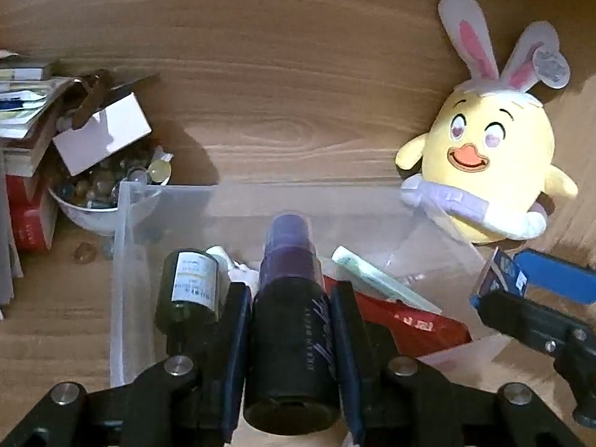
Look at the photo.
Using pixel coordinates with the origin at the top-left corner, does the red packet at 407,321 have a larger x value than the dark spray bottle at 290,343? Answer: yes
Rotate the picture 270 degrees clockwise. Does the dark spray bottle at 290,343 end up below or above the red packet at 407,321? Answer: below
